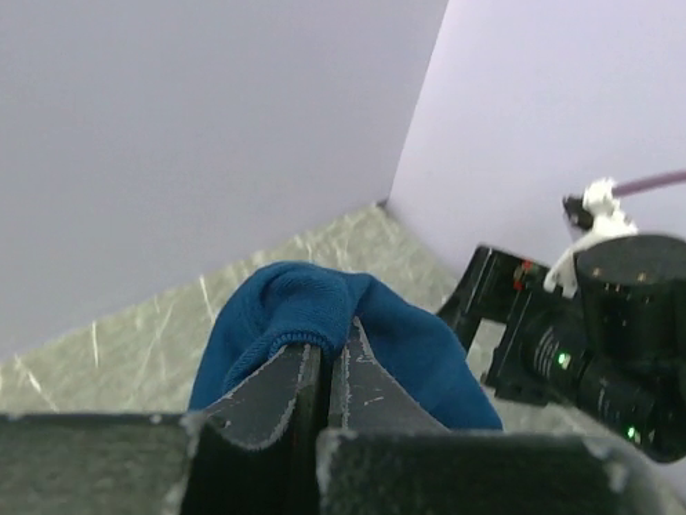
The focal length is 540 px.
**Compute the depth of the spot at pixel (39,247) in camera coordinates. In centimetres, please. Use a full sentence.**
The camera sees the spot at pixel (39,247) at a depth of 57.1 centimetres.

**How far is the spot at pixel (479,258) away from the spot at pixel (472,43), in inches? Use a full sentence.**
The estimated distance from the spot at pixel (472,43) to the spot at pixel (479,258) is 16.8 inches.

